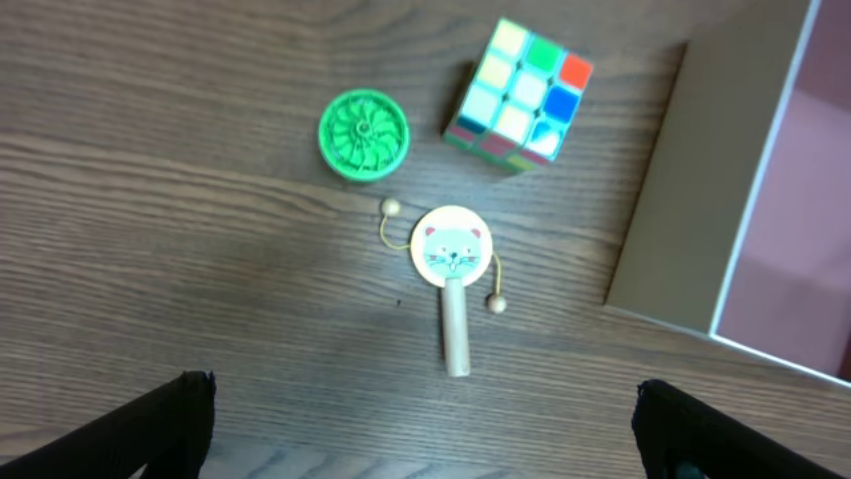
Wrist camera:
(1) To stack the cube located at <509, 125> on top of the green toy located at <364, 132>, which way across the picture must the cube located at <509, 125> be moved, right or left?
Solution: left
(2) If the gripper needs to retreat from the cube located at <509, 125>, does it go right or left from the camera's viewpoint?
Solution: left
